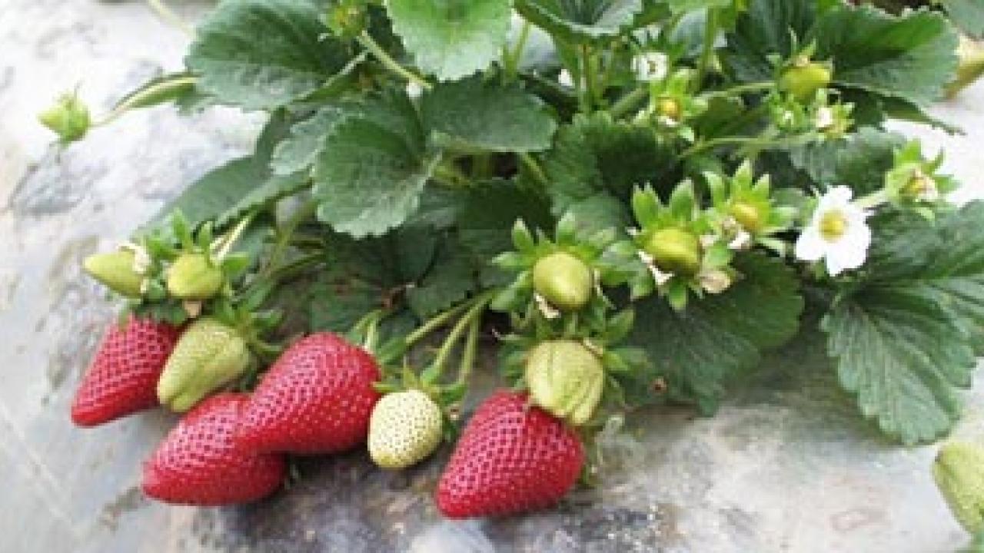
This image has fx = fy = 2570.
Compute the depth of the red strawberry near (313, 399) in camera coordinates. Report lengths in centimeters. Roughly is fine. It's about 76 centimeters away.
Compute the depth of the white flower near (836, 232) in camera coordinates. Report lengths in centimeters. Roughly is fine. It's about 73 centimeters away.
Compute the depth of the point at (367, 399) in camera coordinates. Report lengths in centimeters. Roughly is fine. It's about 77 centimeters away.
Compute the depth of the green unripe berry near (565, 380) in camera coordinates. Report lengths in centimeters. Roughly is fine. It's about 72 centimeters away.
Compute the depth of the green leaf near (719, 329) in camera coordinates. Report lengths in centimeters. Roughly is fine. It's about 77 centimeters away.
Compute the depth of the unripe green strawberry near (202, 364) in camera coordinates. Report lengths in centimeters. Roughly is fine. It's about 79 centimeters away.
